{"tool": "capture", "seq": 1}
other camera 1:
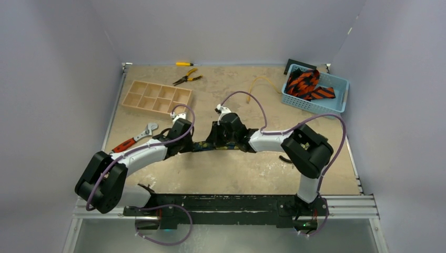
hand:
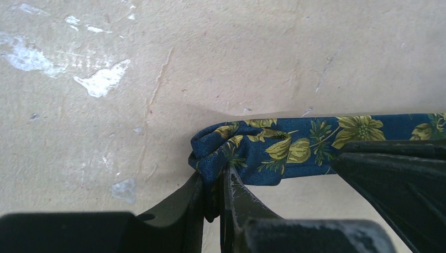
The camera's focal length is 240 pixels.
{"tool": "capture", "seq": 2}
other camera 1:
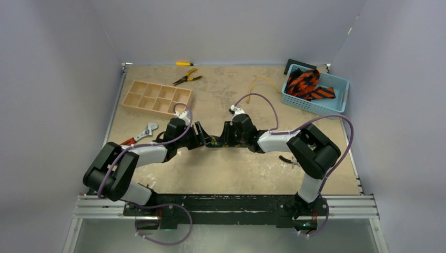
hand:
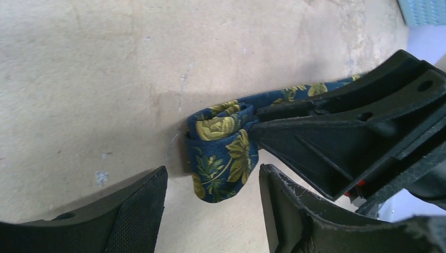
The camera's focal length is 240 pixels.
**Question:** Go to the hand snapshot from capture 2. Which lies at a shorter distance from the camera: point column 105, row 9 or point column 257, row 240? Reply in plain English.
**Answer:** Should be point column 105, row 9.

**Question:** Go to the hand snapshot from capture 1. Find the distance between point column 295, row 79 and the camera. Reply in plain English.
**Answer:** Maybe 16.1 cm.

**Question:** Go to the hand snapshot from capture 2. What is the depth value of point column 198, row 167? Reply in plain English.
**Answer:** Point column 198, row 167 sits about 14.2 cm away.

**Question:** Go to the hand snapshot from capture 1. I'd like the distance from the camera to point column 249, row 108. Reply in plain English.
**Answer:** About 15.9 cm from the camera.

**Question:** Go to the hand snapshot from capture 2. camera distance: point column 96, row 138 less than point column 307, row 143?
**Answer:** Yes

